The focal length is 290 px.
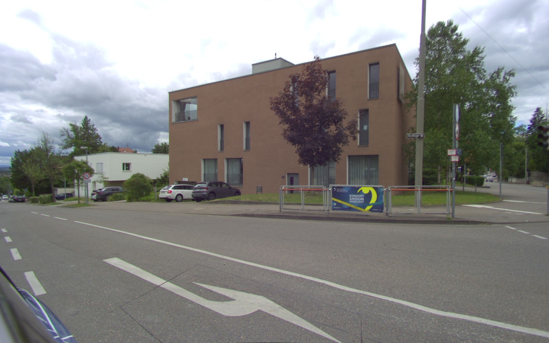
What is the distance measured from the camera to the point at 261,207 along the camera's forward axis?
49.2 ft

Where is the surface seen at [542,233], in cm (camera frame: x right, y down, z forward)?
(686, 156, 719)

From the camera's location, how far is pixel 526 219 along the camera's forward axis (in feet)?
30.3

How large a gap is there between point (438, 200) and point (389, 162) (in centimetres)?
551

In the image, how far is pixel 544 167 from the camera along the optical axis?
5258 cm

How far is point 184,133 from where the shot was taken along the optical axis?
30.1m

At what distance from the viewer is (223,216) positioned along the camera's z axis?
42.1ft

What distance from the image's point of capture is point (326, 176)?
72.6 feet

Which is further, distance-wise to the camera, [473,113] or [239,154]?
[239,154]

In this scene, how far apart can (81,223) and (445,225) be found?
13.9 metres

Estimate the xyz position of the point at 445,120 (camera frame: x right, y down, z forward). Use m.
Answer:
(11.51, -3.22, 18.74)

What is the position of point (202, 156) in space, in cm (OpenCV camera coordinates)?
(-683, -134, 2874)

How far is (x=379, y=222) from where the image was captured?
31.1 ft

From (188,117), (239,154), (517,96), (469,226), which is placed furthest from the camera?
(188,117)

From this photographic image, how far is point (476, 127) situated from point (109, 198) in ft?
119

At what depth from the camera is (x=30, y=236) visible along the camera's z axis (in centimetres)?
897

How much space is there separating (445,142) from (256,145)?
1432 cm

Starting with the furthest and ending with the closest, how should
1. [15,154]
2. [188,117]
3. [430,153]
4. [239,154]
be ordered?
[15,154], [188,117], [239,154], [430,153]

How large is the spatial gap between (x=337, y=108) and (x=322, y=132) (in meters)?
1.51

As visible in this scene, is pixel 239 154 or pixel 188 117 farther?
pixel 188 117

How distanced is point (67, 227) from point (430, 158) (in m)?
19.6

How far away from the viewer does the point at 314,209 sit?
41.6 feet

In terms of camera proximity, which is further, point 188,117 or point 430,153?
point 188,117
